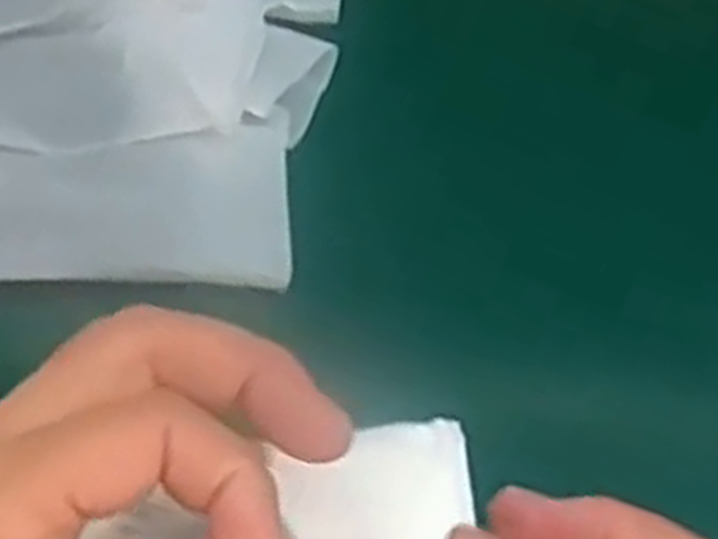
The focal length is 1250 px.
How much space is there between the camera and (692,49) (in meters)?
0.452

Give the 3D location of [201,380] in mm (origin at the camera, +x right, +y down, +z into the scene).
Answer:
(-32, 23, 274)

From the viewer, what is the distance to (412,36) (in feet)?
1.570

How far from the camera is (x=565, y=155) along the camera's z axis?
463 mm

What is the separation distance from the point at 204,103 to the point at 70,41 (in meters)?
0.044

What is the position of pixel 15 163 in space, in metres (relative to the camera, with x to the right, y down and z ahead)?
(-0.101, -0.033, 0.393)

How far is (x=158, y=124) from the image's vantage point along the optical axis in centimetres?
38.3

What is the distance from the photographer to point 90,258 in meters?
0.390

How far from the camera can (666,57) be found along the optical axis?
0.455 metres

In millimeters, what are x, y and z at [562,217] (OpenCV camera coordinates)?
(76, -19, 460)

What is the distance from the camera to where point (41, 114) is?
0.389 m

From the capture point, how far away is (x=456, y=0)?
0.477 meters

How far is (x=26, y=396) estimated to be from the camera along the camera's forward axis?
0.887 ft

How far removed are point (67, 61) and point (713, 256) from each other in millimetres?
226
